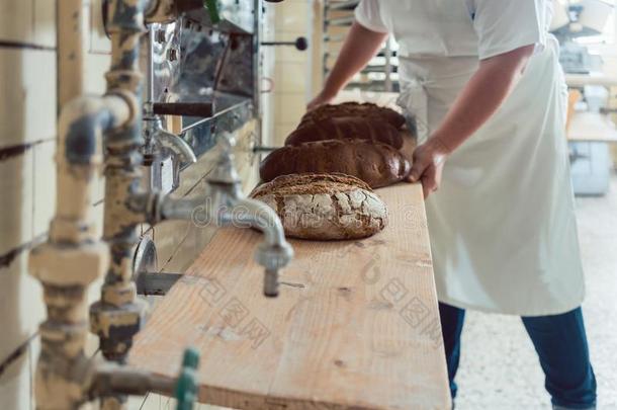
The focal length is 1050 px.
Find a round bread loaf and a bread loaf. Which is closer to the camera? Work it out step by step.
Round bread loaf: pixel (324, 206), depth ≈ 194.8 cm
Bread loaf: pixel (339, 161), depth ≈ 228.4 cm
Compare the depths: 194.8 < 228.4
Closer to the camera: round bread loaf
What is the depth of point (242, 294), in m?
1.700
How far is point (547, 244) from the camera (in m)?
2.798
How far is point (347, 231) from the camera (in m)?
1.939
